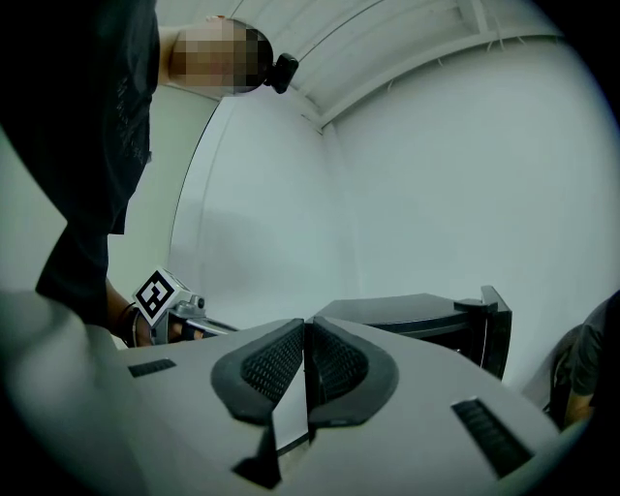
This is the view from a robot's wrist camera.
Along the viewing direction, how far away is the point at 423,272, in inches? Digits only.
27.4
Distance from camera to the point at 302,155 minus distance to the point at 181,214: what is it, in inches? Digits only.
25.0
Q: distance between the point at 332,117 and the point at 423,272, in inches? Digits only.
66.6
